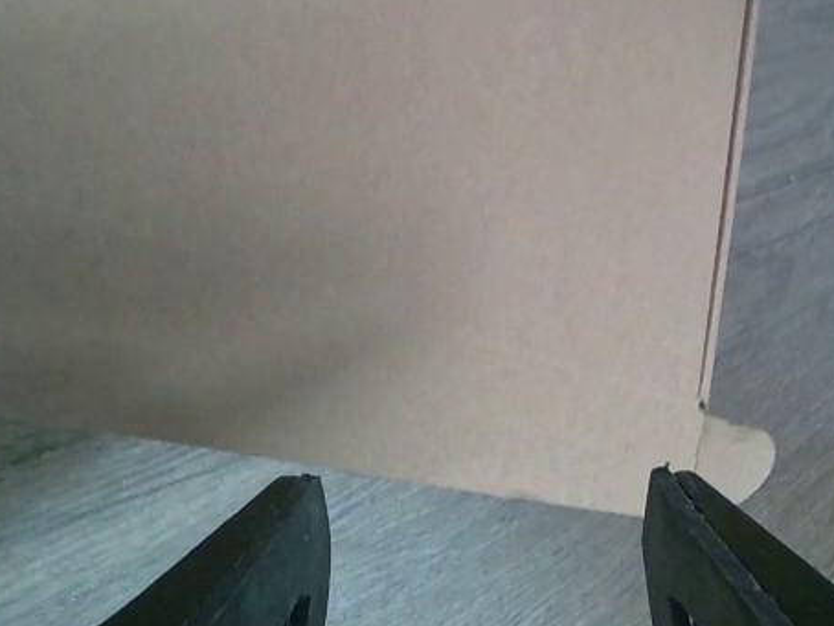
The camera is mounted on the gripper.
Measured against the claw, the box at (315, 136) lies left.
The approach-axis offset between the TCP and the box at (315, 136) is 88 mm.
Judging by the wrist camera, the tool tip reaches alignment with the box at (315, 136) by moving up.
